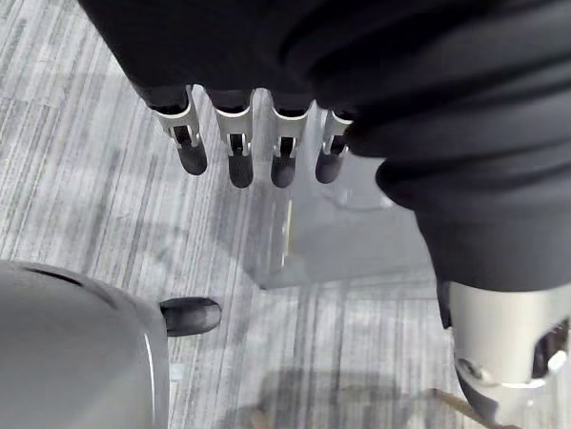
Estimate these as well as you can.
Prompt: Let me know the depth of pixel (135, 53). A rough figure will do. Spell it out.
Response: Seventy-nine millimetres.

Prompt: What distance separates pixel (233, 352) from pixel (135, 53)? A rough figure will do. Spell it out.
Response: Five hundred forty-seven millimetres.

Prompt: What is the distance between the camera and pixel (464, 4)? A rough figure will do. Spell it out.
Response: Forty-one millimetres.

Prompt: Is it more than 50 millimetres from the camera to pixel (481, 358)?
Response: Yes.

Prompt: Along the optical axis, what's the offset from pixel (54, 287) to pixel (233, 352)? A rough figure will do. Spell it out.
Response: Three hundred sixty-seven millimetres.

